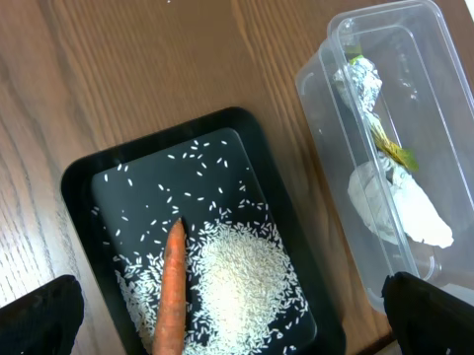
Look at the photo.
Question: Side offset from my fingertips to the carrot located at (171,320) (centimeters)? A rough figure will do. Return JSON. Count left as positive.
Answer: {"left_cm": 5}

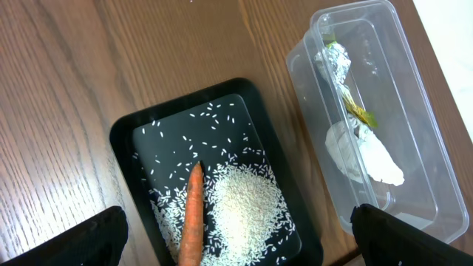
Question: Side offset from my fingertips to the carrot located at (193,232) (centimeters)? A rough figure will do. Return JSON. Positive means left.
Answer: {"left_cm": 5}

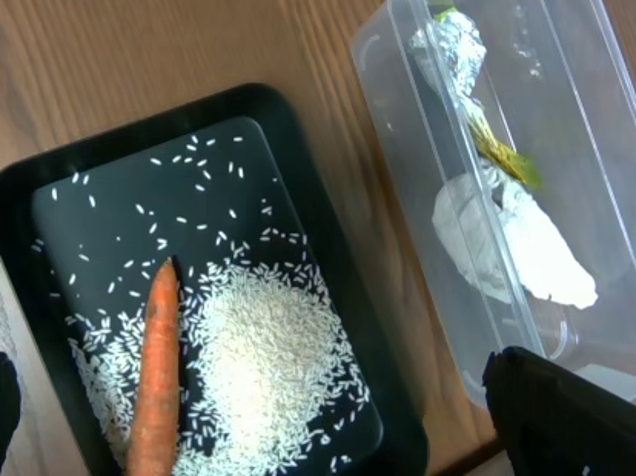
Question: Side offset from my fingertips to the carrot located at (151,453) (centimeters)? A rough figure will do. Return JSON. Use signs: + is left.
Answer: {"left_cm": 5}

